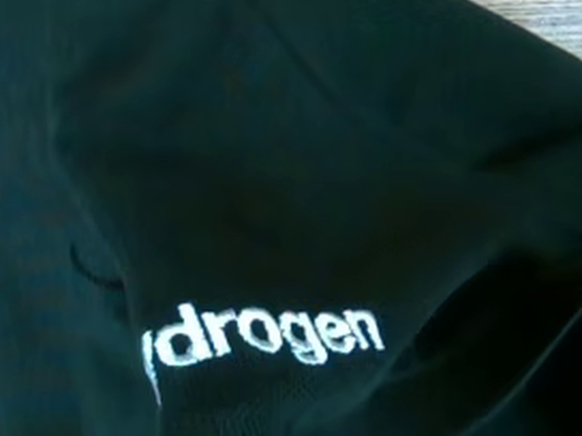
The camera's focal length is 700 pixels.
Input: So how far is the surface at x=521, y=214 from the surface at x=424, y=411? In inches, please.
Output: About 3.0 inches
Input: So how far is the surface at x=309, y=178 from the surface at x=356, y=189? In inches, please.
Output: About 0.6 inches
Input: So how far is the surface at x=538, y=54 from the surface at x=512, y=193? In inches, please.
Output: About 1.9 inches
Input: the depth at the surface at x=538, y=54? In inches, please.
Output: About 9.9 inches
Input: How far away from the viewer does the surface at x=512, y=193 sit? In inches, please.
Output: About 9.9 inches
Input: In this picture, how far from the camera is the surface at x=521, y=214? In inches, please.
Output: About 10.0 inches
